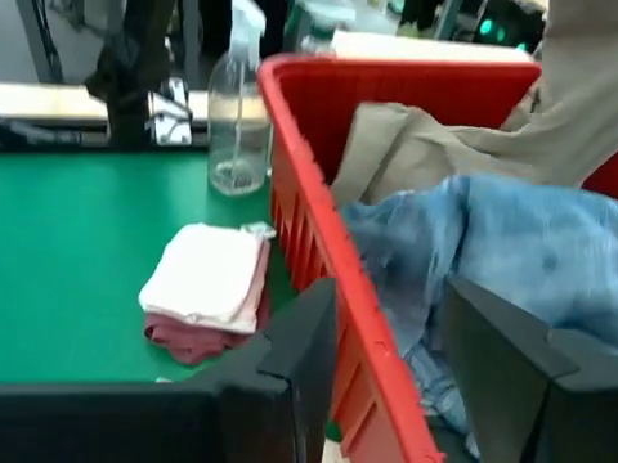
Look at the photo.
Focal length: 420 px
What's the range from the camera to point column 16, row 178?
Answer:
587mm
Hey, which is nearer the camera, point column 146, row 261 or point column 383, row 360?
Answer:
point column 383, row 360
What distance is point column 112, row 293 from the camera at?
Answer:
481mm
